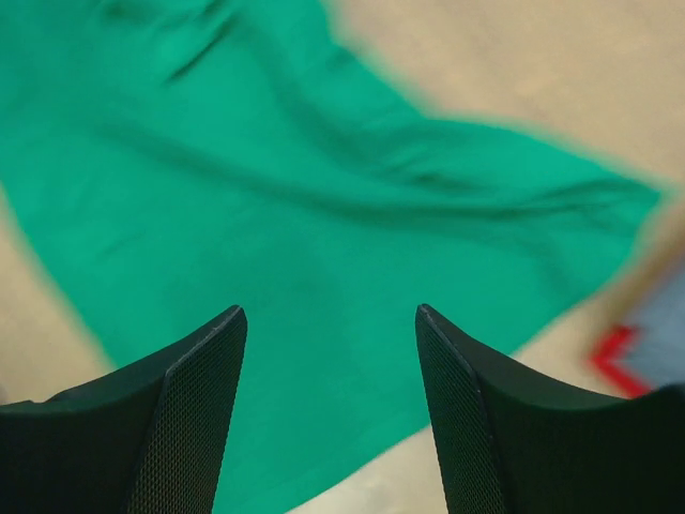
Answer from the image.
**What's the straight distance from point (546, 318) over to point (398, 237)? Use centimeters.**
12.3 centimeters.

**What's the distance to point (398, 237) from the camera position? Use centimeters.**
31.1 centimeters.

**Please tell me the depth of point (425, 460) as seen from the camera. Use centimeters.**
30.1 centimeters.

**Range to point (546, 318)? Use centimeters.**
30.5 centimeters.

